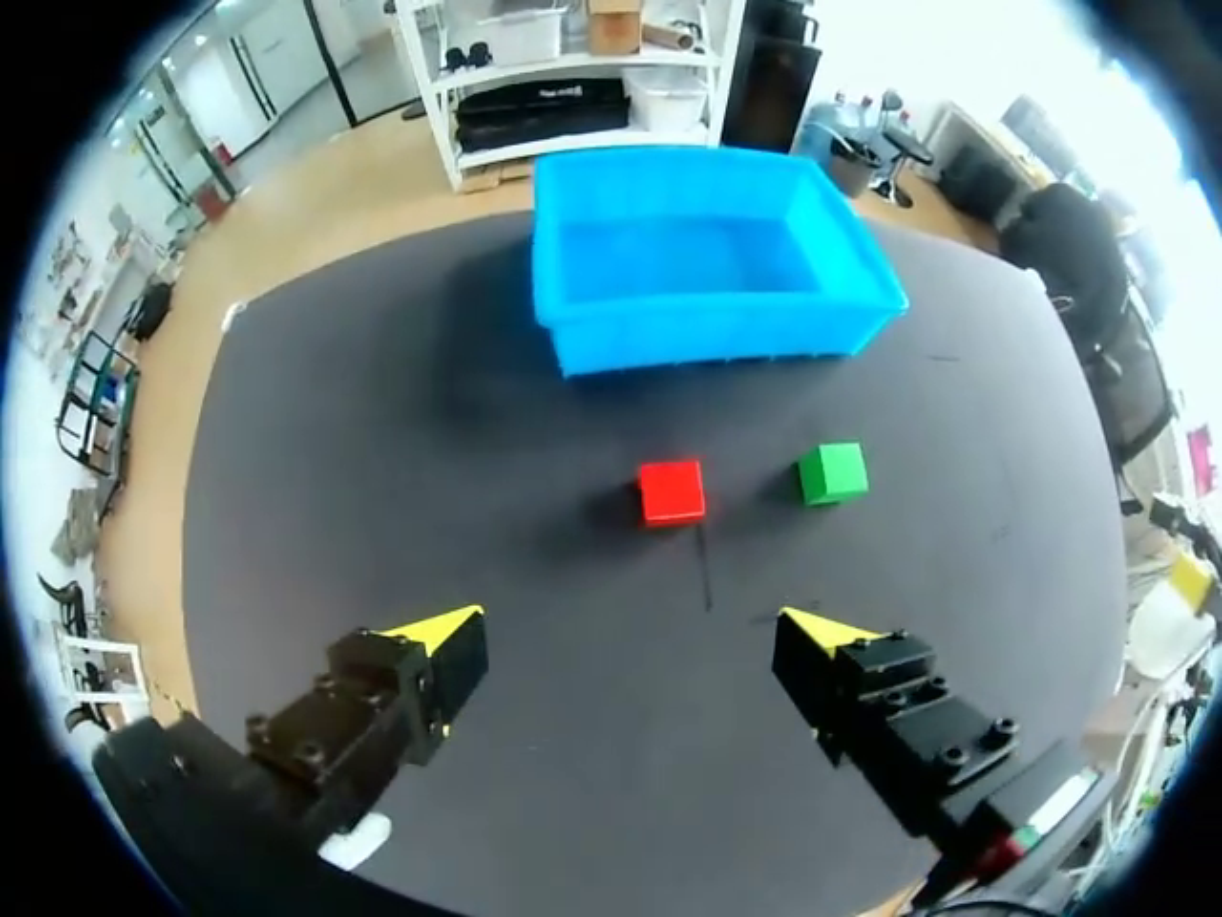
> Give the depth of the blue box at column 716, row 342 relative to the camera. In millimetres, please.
around 230 mm
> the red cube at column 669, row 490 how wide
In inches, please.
around 1.3 in
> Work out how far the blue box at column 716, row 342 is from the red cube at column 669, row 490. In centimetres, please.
around 9.7 cm
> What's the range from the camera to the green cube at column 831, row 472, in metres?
around 0.204 m
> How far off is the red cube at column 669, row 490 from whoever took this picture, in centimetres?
around 20.2 cm
